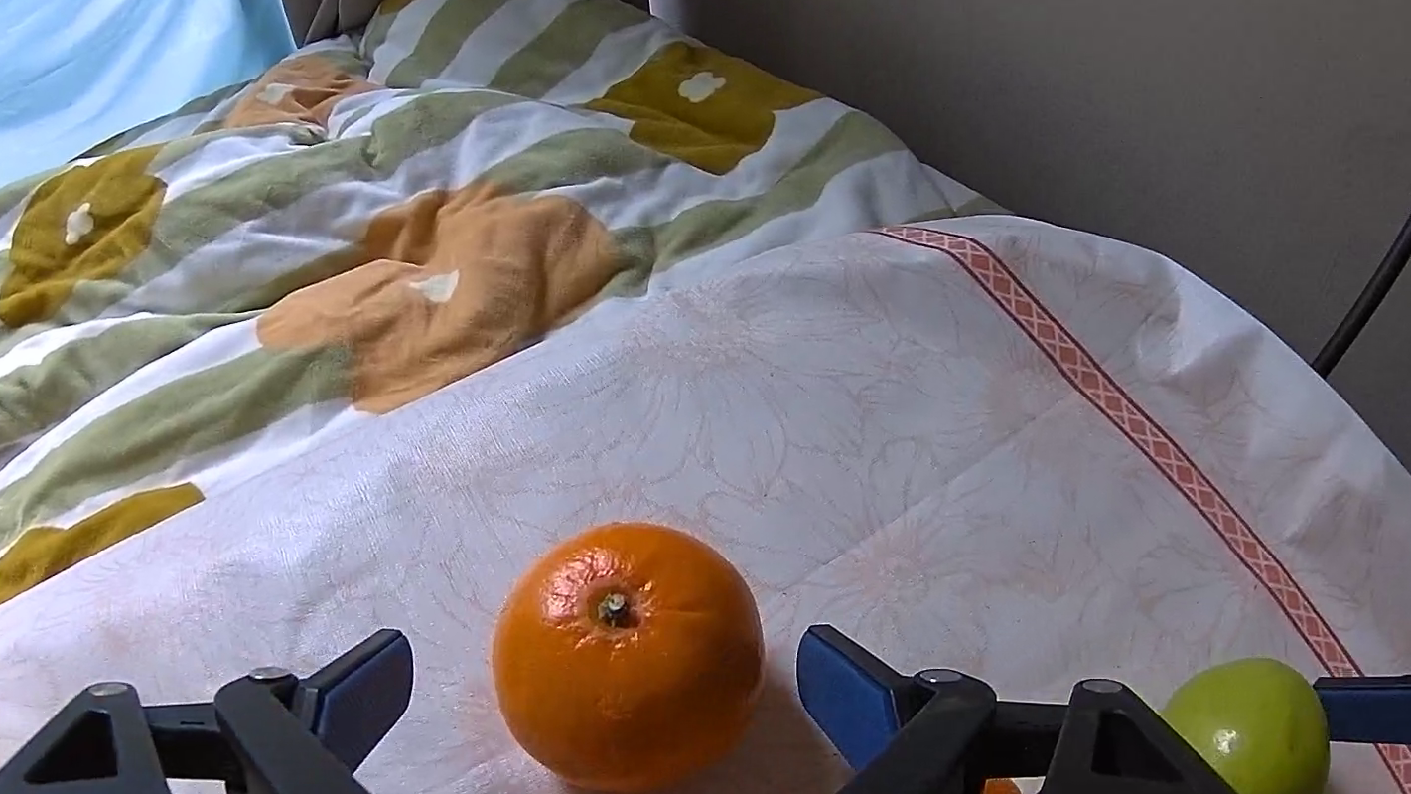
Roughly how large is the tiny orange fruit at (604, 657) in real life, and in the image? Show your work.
True size: about 5.6 cm
Endpoints: (492, 657), (763, 657)
Size in pixels = 763 - 492 = 271 px
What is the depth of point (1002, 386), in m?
0.226
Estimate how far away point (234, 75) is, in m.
1.069
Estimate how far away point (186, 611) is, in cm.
19.5
